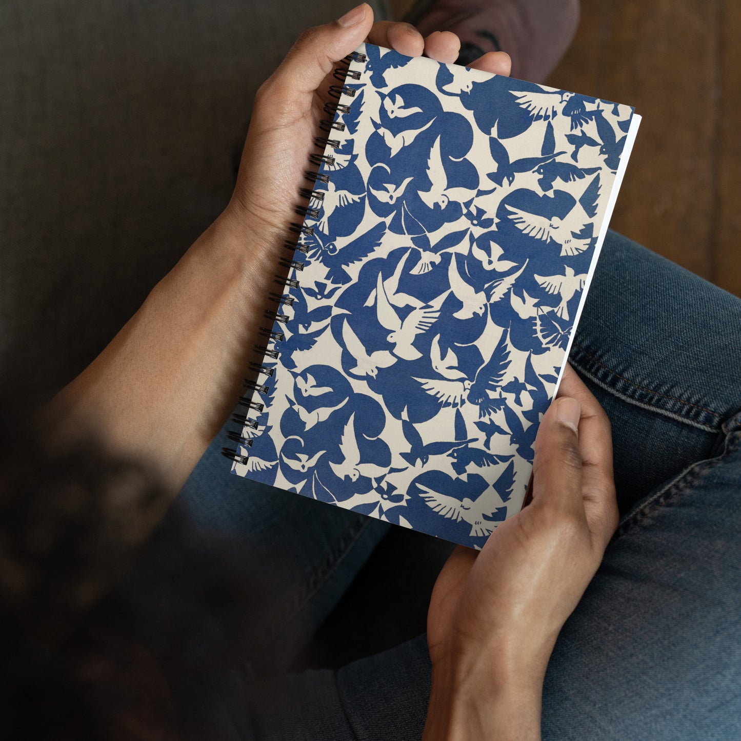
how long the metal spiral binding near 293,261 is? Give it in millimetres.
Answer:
195 millimetres
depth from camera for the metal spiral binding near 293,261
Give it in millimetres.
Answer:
378 millimetres
